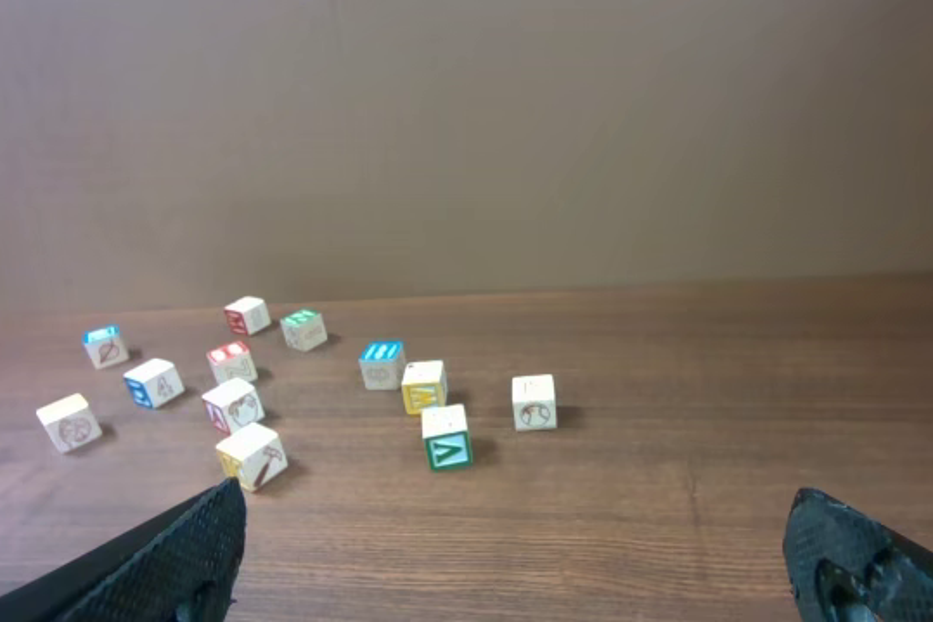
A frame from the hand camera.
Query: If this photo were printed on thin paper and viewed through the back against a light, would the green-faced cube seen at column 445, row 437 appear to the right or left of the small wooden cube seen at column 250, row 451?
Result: left
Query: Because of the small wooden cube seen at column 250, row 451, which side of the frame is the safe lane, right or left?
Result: right
